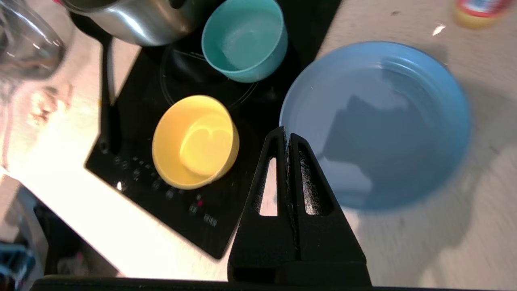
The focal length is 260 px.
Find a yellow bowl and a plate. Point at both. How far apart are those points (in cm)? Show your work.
Yellow bowl: at (196, 142), depth ≈ 37.7 cm
Plate: at (375, 125), depth ≈ 30.7 cm
Difference across the image ≈ 22.8 cm
Depth difference = 37.7 - 30.7 = 7.0 cm
Total distance = √(difference across the image² + depth difference²) = √(22.8² + 7.0²) = 23.9 cm
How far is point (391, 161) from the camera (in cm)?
29.3
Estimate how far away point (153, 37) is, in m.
0.373
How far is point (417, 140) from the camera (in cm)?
28.9
